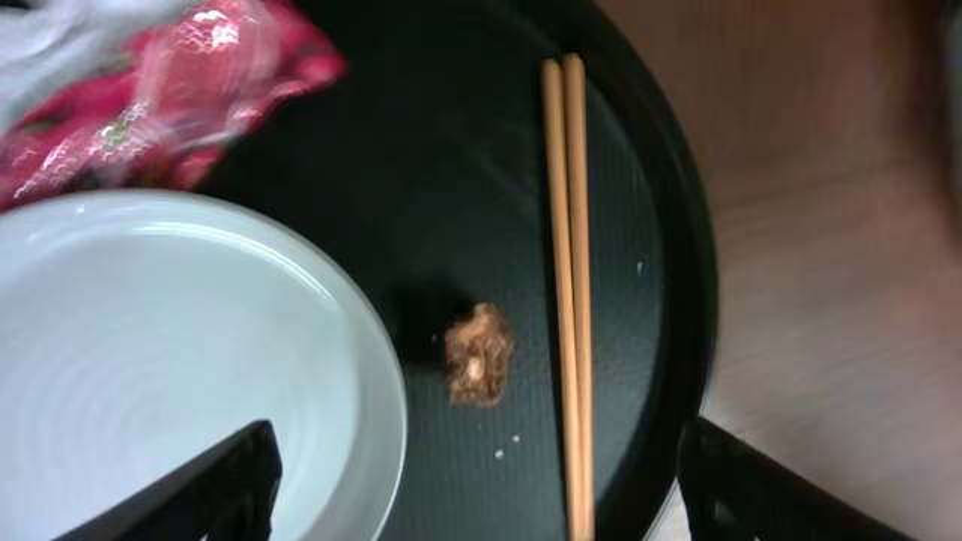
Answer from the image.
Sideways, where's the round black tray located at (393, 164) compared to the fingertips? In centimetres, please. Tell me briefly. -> Roughly 3.9 cm to the left.
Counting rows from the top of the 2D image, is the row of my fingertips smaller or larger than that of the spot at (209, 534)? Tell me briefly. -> The row number is smaller for the fingertips.
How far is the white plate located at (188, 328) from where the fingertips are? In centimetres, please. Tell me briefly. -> roughly 15.3 cm
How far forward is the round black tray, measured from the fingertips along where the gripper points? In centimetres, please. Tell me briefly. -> Roughly 14.3 cm.
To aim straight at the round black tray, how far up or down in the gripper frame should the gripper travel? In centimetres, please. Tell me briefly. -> Around 2.0 cm up, I think.
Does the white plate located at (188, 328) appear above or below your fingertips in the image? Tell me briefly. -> In the image, the white plate located at (188, 328) is above the fingertips.
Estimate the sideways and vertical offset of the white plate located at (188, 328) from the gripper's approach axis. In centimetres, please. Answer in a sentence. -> Move the gripper 11.6 cm to the left and 3.3 cm down.
